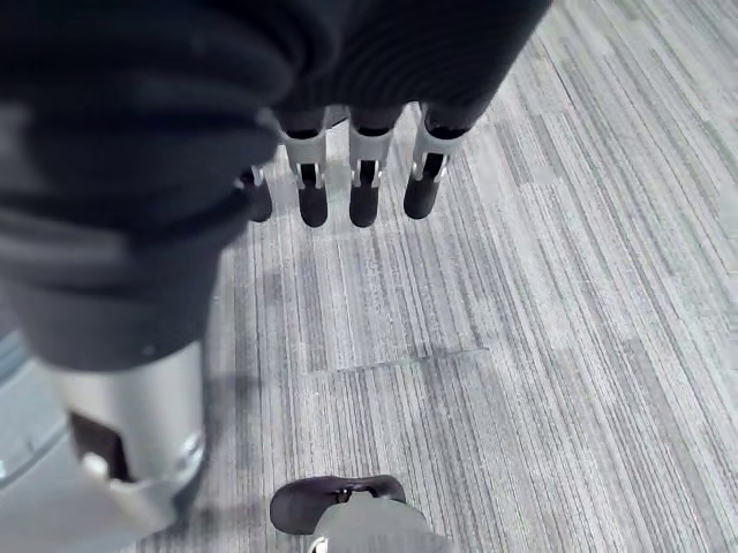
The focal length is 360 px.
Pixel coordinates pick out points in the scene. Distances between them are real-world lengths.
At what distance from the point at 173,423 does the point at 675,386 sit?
642 mm

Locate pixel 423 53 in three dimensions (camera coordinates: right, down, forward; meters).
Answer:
(0.012, -0.045, 0.067)

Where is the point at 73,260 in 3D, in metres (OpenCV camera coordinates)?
(-0.050, -0.006, 0.063)

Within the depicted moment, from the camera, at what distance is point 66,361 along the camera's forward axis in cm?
8.3

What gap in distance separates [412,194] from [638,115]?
2.615ft

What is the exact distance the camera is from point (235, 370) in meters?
0.565

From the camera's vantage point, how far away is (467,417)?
511mm

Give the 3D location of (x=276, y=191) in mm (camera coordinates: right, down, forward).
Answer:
(-161, -200, 685)

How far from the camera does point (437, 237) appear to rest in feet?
2.034

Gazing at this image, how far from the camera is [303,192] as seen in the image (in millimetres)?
184

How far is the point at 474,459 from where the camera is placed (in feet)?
1.616

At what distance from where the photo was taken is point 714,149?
0.653 metres

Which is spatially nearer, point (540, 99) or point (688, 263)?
point (688, 263)

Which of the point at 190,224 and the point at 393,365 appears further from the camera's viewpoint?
the point at 393,365

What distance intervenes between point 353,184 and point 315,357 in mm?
417

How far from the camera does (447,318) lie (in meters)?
0.566

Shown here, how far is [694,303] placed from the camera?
546 mm

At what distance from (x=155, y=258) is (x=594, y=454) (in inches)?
23.03

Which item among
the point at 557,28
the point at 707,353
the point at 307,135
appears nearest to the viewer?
the point at 307,135

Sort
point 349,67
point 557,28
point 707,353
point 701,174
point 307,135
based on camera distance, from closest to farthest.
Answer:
point 349,67
point 307,135
point 707,353
point 701,174
point 557,28

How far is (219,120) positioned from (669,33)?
1.152 m

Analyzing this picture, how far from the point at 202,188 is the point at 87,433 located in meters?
0.089
